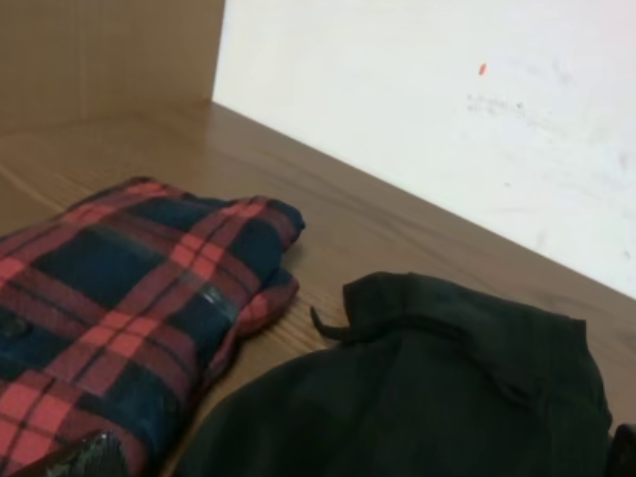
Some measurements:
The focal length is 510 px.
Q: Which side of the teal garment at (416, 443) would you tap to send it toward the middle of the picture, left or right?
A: right
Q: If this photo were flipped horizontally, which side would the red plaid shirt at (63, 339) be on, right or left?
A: right
